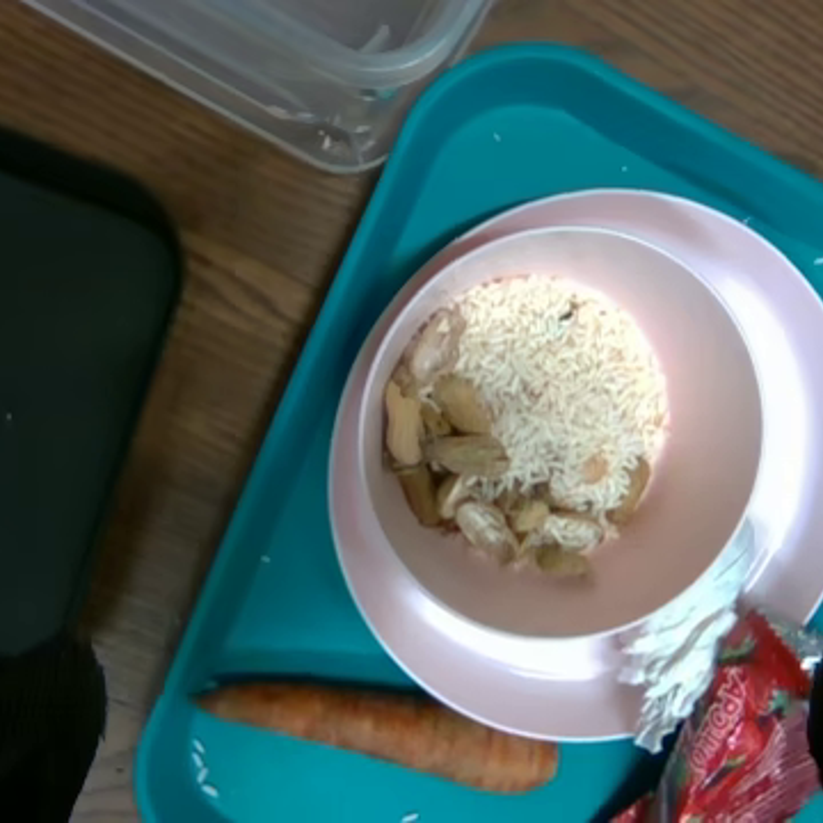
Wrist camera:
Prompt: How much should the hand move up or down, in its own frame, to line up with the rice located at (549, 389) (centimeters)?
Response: down by 2.6

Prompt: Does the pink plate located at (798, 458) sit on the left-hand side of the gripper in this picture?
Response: no

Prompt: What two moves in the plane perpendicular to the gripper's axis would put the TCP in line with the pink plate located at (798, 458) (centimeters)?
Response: right by 12.5, then down by 6.2

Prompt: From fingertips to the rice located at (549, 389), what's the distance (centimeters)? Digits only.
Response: 15.2

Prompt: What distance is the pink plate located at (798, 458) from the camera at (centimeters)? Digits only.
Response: 27.1

